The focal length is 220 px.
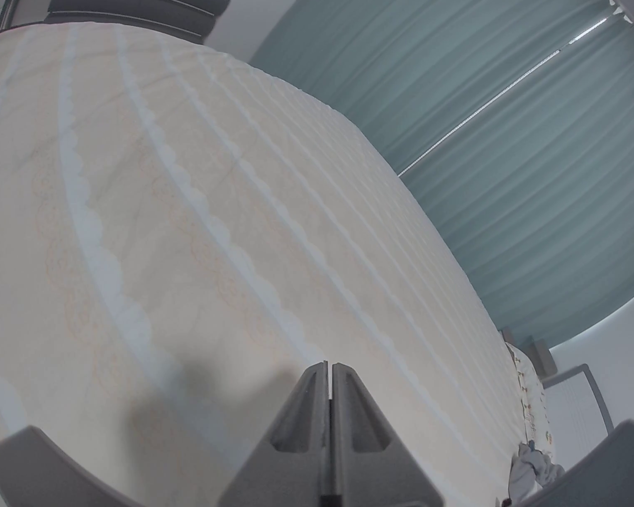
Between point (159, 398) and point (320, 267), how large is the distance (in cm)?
15.7

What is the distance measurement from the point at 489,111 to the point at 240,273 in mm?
1510

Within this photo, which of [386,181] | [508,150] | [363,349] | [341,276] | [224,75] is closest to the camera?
[363,349]

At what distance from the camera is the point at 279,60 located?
138.4 cm

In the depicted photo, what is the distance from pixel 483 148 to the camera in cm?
96.3

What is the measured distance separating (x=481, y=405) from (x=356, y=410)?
17.92 inches

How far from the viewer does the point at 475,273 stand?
1193 millimetres

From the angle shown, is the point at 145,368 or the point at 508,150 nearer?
the point at 145,368

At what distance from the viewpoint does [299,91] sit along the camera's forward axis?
1.981ft

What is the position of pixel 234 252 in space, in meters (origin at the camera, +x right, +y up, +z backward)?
(-0.058, 0.001, -0.146)

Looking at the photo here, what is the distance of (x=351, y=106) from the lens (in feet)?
4.17

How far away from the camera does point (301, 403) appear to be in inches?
2.61

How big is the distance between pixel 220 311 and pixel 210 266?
0.03 meters

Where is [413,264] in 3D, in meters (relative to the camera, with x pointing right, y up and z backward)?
(0.189, -0.020, -0.397)

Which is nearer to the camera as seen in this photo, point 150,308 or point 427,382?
point 150,308

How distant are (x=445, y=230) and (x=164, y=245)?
56.62 inches

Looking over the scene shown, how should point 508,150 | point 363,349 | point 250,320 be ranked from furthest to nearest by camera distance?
point 508,150, point 363,349, point 250,320

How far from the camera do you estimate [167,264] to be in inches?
4.33

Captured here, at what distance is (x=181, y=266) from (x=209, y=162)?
0.11 meters

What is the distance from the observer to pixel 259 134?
26.6 centimetres

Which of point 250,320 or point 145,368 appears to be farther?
point 250,320

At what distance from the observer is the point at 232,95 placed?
0.28 m

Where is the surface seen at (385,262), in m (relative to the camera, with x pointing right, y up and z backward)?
(0.101, -0.012, -0.307)
